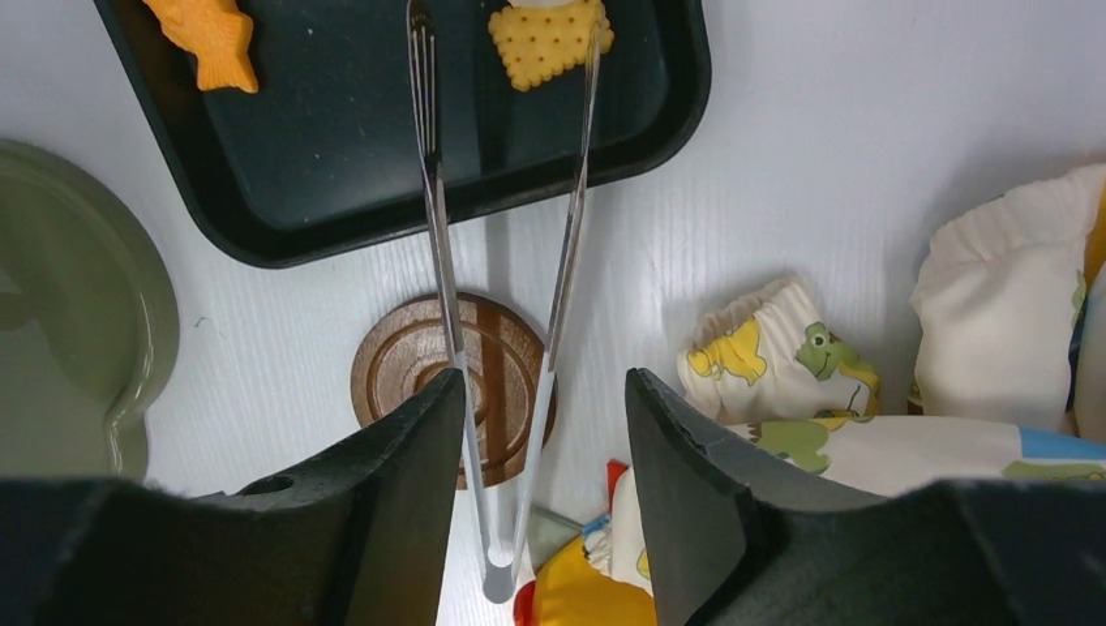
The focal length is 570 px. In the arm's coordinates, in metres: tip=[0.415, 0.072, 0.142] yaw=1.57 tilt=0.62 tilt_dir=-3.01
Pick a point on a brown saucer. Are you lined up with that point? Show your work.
Brown saucer: at (401, 357)
Where the gripper would land if lowered vertically: (571, 277)
Offset right in the image ~ -0.087 m
Offset up in the image ~ -0.043 m
Image right, in the arm's axes = (cos(yaw), sin(yaw)) = (cos(1.57), sin(1.57)) = (0.001, 1.000)
Image up, in the arm's axes = (-sin(yaw), cos(yaw)) = (-1.000, 0.001)
Move = offset right * image right + offset up * image up = -0.087 * (0.001, 1.000) + (-0.043) * (-1.000, 0.001) = (0.043, -0.087) m
New position = tip + move = (0.415, 0.072) + (0.043, -0.087) = (0.458, -0.015) m
Distance to move = sqrt(0.043**2 + (-0.087)**2) = 0.097 m
Lined up (within 0.02 m)? 0.097 >= 0.02, so no
